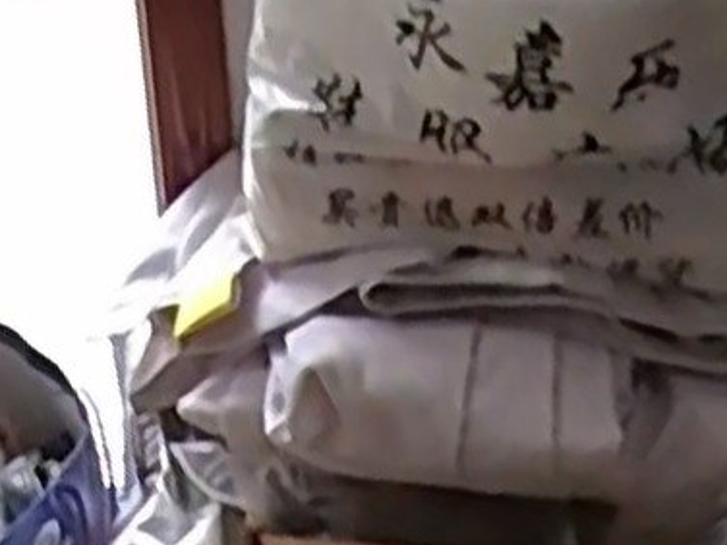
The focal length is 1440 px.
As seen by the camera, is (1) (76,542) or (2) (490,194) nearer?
(2) (490,194)

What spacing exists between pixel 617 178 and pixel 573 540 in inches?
8.66

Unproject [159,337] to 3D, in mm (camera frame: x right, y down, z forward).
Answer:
(-145, 46, 1021)

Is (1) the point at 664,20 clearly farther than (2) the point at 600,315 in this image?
No

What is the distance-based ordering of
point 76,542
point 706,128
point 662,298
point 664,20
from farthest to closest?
point 76,542 → point 662,298 → point 706,128 → point 664,20

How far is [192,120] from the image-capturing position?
3.857 feet

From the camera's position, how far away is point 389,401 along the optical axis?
850 millimetres

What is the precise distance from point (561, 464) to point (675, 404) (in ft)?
0.303

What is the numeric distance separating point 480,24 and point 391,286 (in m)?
0.180

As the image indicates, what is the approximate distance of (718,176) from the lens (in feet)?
2.914

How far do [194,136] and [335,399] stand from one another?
1.242 feet

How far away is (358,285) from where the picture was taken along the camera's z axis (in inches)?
35.08

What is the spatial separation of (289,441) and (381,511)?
0.087 meters

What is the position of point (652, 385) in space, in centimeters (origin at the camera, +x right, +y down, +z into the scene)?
(17.8, 7.0, 91.6)

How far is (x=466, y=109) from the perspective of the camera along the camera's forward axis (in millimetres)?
818

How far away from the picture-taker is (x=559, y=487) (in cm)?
88.9

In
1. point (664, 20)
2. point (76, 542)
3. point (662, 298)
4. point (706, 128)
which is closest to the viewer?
point (664, 20)

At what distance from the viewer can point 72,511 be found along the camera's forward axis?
3.446 ft

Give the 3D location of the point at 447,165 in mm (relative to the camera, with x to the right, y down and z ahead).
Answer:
(50, -64, 864)

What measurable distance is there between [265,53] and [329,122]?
0.223 ft

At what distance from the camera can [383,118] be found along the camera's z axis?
85.3cm

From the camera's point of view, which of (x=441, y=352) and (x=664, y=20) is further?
(x=441, y=352)

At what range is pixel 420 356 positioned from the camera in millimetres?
856
